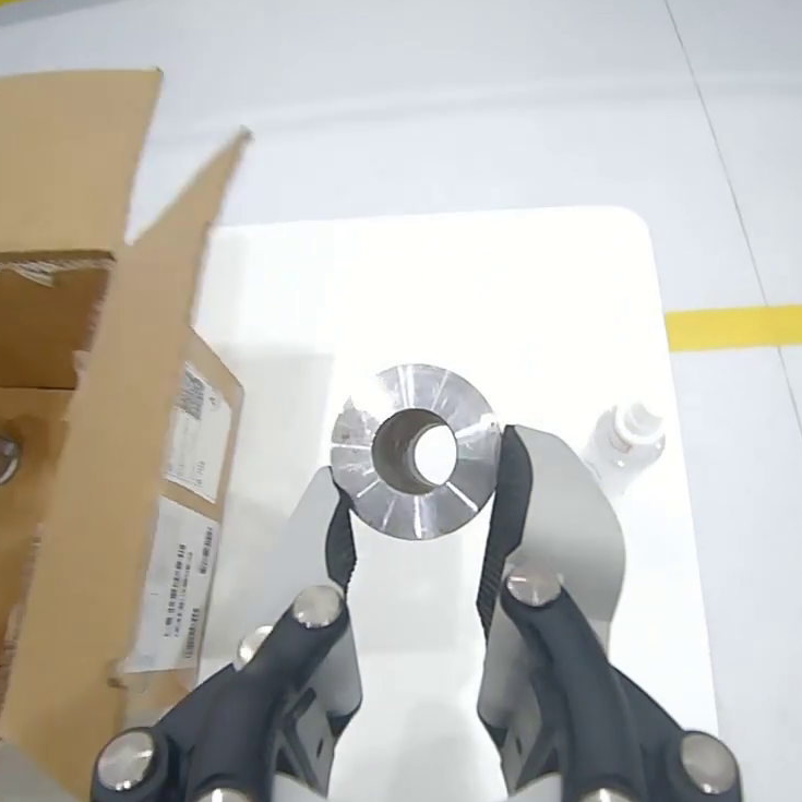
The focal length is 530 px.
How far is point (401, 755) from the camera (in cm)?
33.3
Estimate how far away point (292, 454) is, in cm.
40.3
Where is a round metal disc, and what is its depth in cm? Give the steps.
Location: (381, 425)
Edges: (372, 378), (463, 525)
Apparent size = √((463 - 372)² + (525 - 378)²) = 173 px
True size ≈ 3.8 cm
Distance from the camera = focal length · true size / apparent size = 530 · 3.8 / 173 = 11.6 cm
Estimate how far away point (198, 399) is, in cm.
35.0
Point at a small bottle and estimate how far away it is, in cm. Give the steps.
Location: (627, 437)
Edges: (599, 419), (646, 467)
Apparent size = √((646 - 599)² + (467 - 419)²) = 67 px
True size ≈ 3.7 cm
Distance from the camera = focal length · true size / apparent size = 530 · 3.7 / 67 = 29.3 cm
